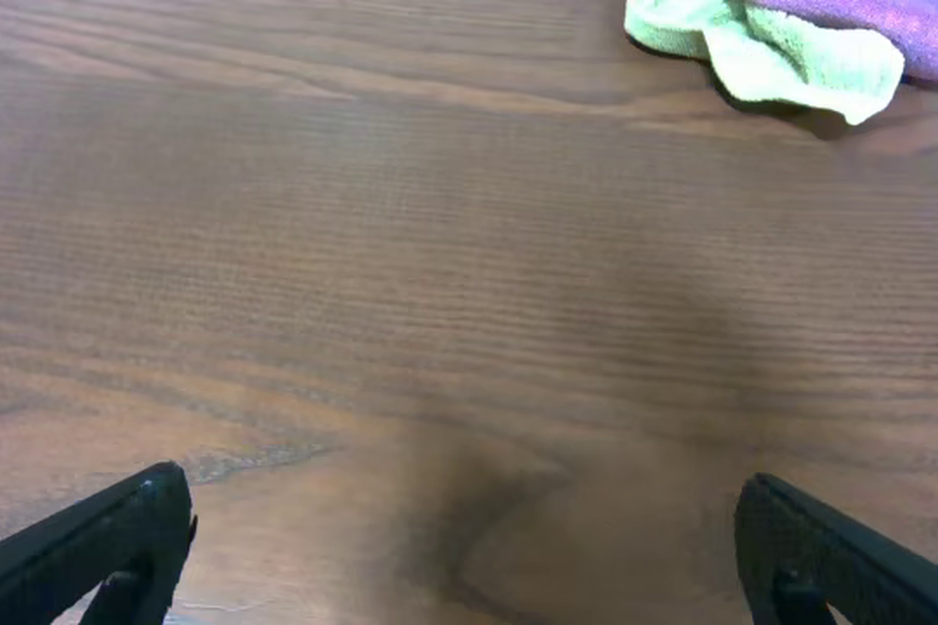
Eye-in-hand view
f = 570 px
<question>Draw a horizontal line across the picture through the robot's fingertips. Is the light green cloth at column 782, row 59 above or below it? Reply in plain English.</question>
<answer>The light green cloth at column 782, row 59 appears above the robot's fingertips in the picture.</answer>
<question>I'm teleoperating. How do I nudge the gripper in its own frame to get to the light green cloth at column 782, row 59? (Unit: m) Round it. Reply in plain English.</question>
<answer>0.16 meters to the right, 0.07 meters up and 0.23 meters forward in the hand's frame.</answer>
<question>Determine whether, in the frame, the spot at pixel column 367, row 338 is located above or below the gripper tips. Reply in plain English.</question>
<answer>The spot at pixel column 367, row 338 appears above the gripper tips in the frame.</answer>
